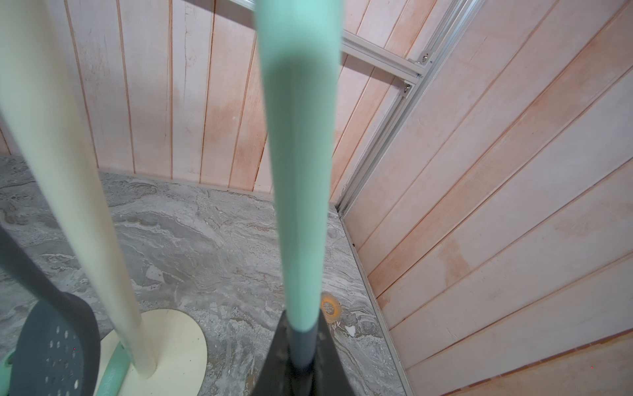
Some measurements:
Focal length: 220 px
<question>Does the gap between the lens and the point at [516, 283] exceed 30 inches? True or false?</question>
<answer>false</answer>
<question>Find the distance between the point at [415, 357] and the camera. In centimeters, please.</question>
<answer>43.3 centimeters</answer>
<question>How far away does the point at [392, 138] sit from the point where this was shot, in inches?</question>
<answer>21.7 inches</answer>
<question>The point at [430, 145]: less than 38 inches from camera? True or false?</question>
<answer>true</answer>
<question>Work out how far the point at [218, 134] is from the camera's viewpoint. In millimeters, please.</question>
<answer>509 millimeters</answer>
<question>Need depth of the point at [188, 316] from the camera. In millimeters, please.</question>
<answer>350 millimeters</answer>
